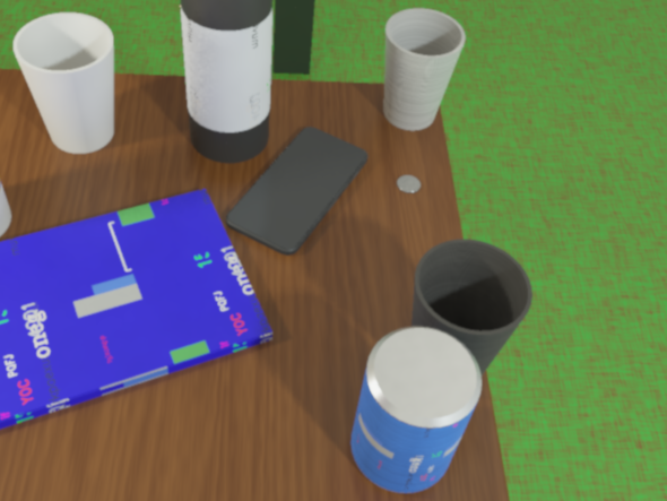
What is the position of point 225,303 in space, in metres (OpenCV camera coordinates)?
(-0.087, 0.043, 0.667)

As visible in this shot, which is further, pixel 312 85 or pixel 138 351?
pixel 312 85

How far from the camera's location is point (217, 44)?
0.67 meters

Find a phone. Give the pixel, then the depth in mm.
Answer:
(296,190), 753 mm

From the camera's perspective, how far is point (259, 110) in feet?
2.45

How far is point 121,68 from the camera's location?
6.813ft

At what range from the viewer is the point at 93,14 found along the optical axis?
2.20 meters

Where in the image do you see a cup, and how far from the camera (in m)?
(418, 74), 0.762 m

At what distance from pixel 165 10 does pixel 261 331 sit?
178.5cm

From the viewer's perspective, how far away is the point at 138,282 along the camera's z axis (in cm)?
67.3

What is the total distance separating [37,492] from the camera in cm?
56.8

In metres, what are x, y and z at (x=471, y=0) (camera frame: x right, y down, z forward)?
(0.399, -0.721, 2.386)

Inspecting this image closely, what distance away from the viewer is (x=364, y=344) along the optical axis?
665 millimetres

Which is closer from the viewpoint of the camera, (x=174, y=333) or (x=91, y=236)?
(x=174, y=333)

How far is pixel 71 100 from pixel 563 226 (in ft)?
4.50

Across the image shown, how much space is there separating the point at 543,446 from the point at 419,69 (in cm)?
97.2

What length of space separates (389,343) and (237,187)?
0.28m

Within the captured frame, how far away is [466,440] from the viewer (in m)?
0.62

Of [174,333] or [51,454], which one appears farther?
[174,333]
